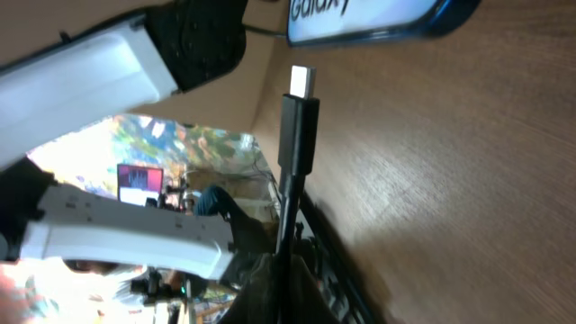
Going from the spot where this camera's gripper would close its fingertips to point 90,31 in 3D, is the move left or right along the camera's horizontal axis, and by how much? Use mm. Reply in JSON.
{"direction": "left", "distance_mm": 145}

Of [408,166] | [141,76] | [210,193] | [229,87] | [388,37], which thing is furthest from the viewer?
[210,193]

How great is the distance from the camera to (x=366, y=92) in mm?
413

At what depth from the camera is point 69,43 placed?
21.0cm

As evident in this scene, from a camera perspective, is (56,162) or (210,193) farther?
(56,162)

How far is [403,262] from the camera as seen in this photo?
31.7cm

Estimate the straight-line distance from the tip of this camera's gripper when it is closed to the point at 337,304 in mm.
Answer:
312

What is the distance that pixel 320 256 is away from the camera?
41.8 centimetres

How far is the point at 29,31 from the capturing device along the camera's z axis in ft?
2.099

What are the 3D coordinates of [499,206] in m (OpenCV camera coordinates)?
(0.174, 0.037, 0.236)

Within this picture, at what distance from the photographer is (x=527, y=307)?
0.693 ft

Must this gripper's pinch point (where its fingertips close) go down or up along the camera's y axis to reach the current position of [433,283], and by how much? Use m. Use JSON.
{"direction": "down", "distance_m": 0.085}

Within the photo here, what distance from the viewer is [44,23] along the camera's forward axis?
2.110 ft

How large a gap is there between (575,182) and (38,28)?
3.022 feet

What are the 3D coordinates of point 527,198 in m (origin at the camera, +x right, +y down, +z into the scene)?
(0.183, 0.028, 0.218)

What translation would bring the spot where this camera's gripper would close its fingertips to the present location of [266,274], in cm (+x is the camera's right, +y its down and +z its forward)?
(-0.5, -0.5, -1.8)

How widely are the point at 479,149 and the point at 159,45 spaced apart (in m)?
0.278

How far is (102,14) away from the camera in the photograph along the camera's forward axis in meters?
0.666

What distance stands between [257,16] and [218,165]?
207.3 cm

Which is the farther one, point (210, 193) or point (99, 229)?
point (210, 193)

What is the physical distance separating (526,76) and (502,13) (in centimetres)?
6.5

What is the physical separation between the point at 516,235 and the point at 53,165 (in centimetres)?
288.7

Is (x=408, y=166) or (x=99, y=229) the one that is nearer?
(x=99, y=229)

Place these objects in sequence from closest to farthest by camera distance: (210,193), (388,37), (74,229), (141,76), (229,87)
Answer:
1. (388,37)
2. (141,76)
3. (74,229)
4. (229,87)
5. (210,193)

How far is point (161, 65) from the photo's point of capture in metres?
0.219

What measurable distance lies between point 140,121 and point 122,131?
16.2 centimetres

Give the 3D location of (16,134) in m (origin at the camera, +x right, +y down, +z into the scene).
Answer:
(-0.205, -0.020, 0.221)
